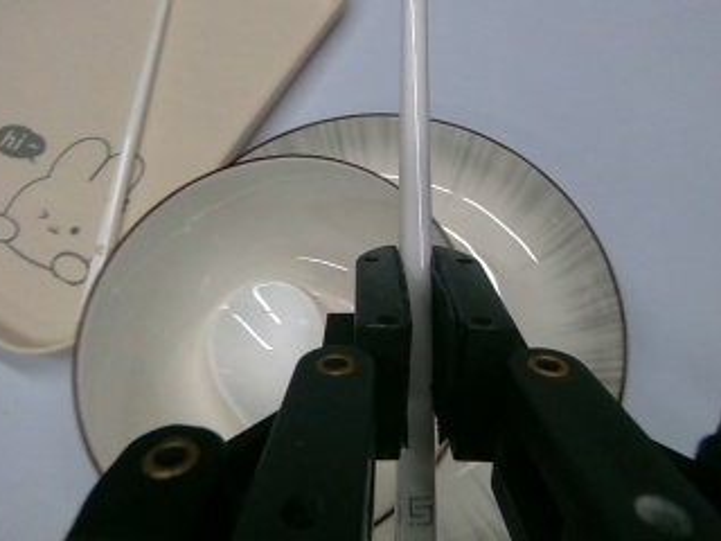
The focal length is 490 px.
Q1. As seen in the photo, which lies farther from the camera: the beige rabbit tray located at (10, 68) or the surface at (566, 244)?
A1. the beige rabbit tray located at (10, 68)

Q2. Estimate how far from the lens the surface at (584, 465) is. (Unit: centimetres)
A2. 4.9 cm

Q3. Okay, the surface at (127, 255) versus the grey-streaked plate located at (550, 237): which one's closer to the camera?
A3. the surface at (127, 255)

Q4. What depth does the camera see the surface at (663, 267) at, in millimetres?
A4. 214 mm

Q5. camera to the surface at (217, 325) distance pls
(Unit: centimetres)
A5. 20.3 cm

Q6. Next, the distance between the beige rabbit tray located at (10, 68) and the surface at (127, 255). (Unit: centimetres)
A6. 21.2 cm

